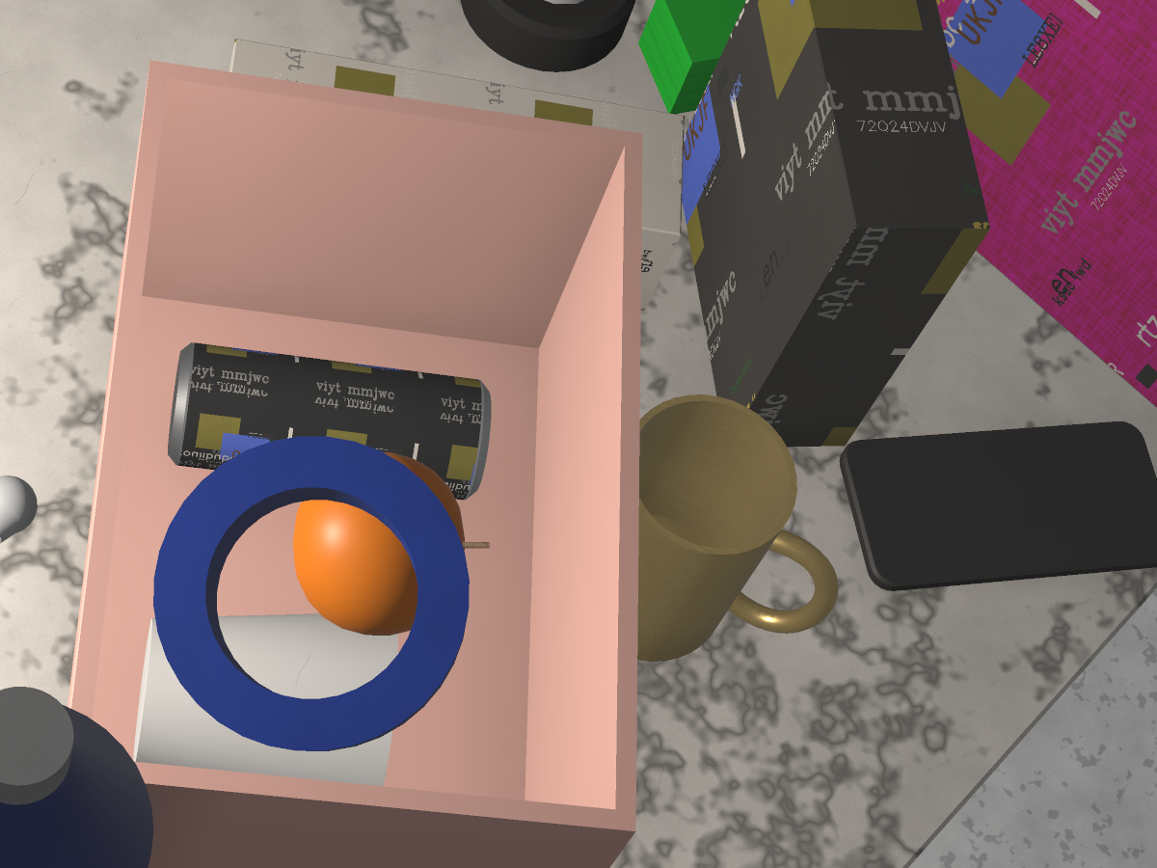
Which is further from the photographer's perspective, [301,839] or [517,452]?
[517,452]

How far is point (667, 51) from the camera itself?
127.7 cm

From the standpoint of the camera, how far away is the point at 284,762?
1017 mm

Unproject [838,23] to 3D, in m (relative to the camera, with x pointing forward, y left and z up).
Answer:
(1.091, -0.108, 0.171)

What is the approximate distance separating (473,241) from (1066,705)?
0.94 metres

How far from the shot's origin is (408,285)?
3.812 ft

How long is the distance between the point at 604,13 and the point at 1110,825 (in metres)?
0.87

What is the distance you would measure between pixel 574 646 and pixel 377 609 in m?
0.09

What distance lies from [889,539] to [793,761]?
0.391 feet

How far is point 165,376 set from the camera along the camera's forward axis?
3.798 feet

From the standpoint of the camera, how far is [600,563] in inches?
39.68

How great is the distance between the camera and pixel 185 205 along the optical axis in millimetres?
1109

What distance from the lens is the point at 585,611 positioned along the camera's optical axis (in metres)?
1.02

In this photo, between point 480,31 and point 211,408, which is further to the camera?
point 480,31

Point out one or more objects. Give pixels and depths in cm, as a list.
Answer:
- mug (714, 502): 115.0 cm
- phone (1003, 504): 121.8 cm

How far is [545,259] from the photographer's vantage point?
1141mm

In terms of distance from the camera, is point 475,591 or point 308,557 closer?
point 308,557

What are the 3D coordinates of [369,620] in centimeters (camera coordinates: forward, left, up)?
(100.4, 8.0, -7.2)
